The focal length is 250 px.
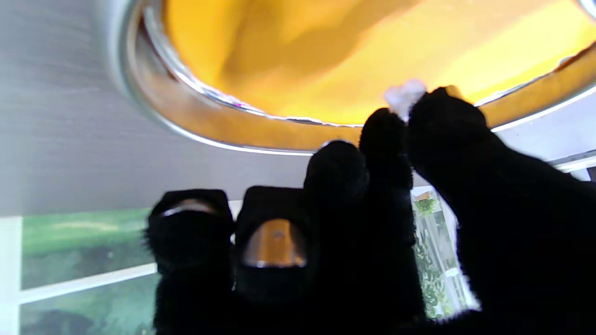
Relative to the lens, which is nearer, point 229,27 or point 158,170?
point 229,27

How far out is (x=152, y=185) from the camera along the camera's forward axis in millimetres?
233

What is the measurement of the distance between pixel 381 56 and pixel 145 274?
1.229 ft

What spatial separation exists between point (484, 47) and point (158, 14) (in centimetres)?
12.3

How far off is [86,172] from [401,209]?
0.653ft

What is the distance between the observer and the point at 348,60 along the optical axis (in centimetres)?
10.1

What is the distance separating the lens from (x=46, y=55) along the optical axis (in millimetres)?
72

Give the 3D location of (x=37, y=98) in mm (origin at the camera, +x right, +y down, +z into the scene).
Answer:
(-95, -24, 89)

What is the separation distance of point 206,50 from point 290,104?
5.1 centimetres

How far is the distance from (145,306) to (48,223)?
0.147 meters

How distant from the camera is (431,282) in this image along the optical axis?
783 mm

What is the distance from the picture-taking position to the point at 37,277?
10.45 inches

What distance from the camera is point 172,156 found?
0.551 ft

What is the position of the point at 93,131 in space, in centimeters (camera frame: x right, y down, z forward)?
(-9.9, -1.6, 11.8)

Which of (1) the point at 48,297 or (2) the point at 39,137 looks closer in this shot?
(2) the point at 39,137

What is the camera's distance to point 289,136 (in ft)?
0.441

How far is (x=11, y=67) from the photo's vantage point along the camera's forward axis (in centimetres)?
7.3

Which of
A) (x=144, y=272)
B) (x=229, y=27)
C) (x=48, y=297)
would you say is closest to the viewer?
(x=229, y=27)

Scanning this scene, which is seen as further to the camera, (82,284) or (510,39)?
(82,284)

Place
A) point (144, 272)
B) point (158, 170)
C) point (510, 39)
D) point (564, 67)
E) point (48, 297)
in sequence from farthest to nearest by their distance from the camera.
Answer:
point (144, 272)
point (48, 297)
point (158, 170)
point (564, 67)
point (510, 39)

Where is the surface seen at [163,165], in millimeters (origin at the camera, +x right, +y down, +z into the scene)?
(-101, 0, 181)

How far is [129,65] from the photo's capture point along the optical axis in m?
0.064

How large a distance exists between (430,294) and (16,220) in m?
0.895
